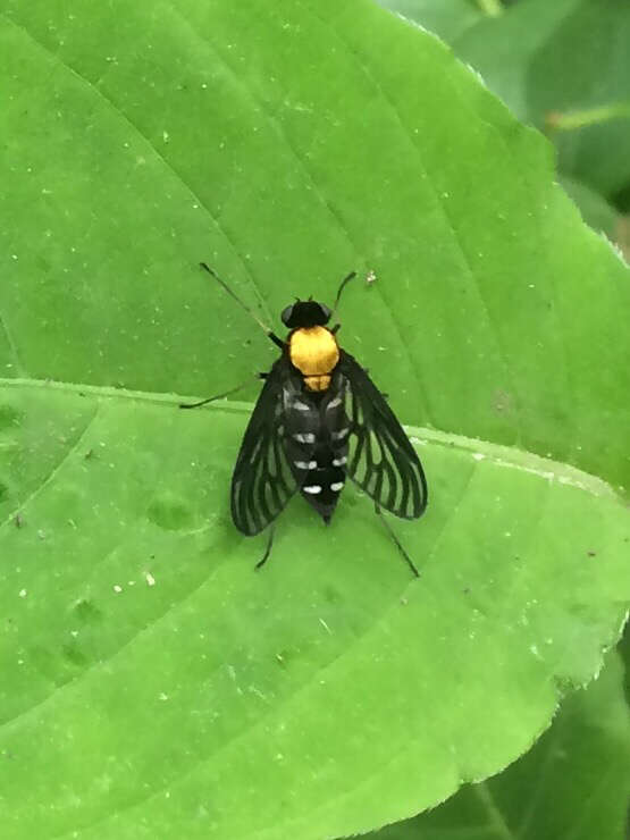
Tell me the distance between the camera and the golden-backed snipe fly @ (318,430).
approximately 7.6 centimetres

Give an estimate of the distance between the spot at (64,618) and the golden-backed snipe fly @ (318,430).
approximately 1.6 centimetres

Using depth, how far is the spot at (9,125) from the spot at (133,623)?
approximately 2.2 centimetres

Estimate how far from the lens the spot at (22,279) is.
approximately 6.8 centimetres

